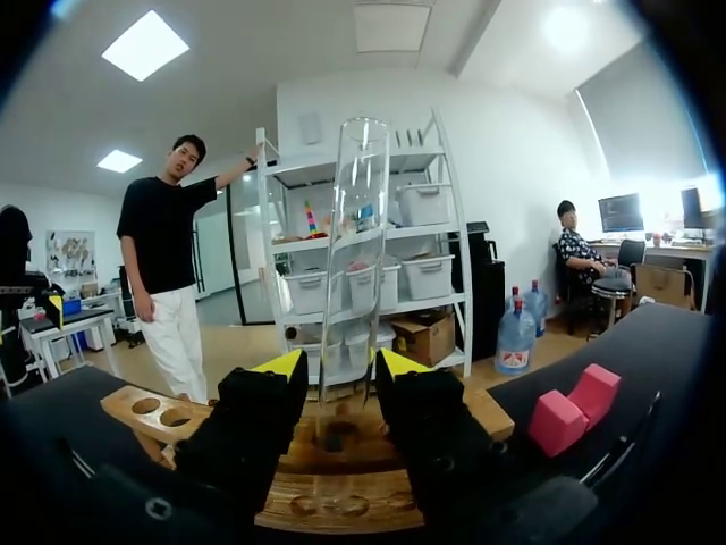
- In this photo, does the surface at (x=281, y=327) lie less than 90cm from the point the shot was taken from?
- No.
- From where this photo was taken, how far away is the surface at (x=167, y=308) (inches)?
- 34.2in.
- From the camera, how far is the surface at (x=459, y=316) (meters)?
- 1.445m.
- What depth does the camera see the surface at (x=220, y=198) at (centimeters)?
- 318.6cm.
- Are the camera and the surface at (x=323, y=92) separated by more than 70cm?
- Yes.
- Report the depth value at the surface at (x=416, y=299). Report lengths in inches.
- 51.6in.
